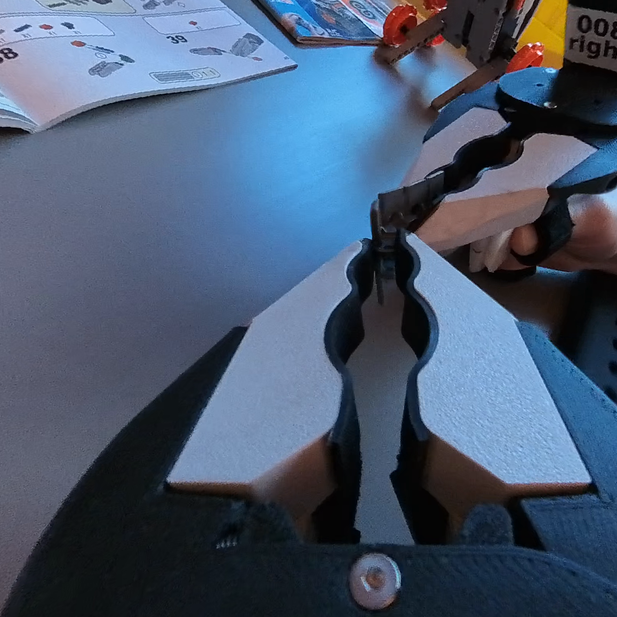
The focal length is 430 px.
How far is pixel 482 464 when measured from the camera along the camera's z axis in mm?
64

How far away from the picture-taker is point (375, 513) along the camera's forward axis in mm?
167

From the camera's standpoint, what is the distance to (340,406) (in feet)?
0.26

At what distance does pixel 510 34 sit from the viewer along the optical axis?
33.3 centimetres

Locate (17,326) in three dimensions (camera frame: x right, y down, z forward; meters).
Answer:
(-0.096, 0.005, 0.171)

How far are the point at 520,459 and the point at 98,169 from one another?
0.22 metres

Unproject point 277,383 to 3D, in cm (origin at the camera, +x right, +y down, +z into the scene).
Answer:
(-0.5, 1.4, 8.4)

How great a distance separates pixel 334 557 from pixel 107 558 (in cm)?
3.0

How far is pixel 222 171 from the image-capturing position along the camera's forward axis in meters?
0.24

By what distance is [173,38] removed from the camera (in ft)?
0.94

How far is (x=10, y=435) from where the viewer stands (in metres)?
0.15

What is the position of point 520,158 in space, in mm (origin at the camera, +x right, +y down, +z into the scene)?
(90, -63, 162)

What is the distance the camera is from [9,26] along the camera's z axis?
0.777 ft

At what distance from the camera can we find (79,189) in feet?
0.68

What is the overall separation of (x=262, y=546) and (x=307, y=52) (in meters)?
0.36
